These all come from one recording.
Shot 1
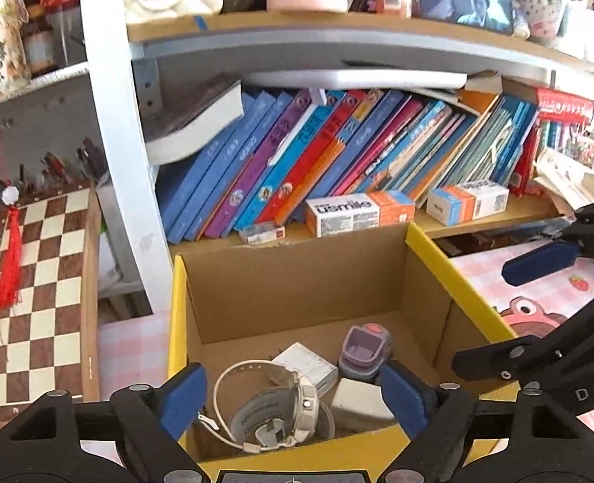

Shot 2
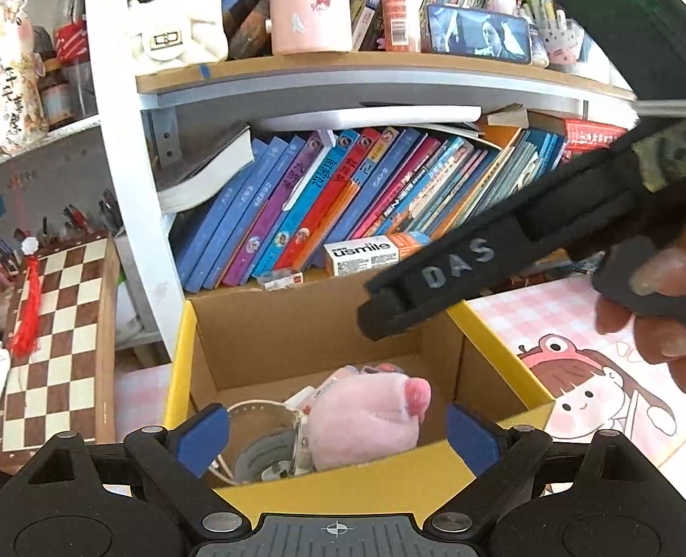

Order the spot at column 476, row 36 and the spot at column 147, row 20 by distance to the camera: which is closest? spot at column 147, row 20
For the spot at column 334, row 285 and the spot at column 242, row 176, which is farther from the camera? spot at column 242, row 176
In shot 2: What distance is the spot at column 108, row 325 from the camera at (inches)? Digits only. 15.1
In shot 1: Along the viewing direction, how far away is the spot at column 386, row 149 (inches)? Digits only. 20.6
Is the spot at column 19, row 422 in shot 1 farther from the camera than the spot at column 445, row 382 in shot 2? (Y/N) N
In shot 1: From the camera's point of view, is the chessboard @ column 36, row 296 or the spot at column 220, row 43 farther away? spot at column 220, row 43
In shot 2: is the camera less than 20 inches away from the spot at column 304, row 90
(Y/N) N
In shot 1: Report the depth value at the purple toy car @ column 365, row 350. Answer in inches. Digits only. 13.4
